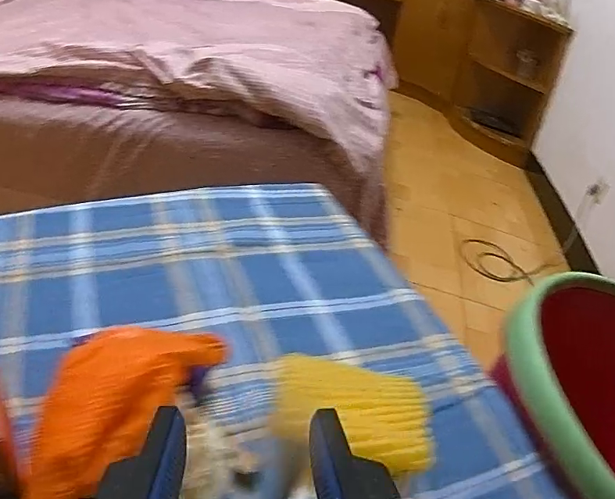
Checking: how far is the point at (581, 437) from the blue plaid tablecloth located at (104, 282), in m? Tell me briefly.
I get 0.317 m.
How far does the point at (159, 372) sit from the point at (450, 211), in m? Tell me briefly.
Approximately 1.720 m.
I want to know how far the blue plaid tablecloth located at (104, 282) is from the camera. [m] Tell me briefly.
Its depth is about 0.305 m.
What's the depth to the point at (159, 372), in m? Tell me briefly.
I'd estimate 0.175 m.
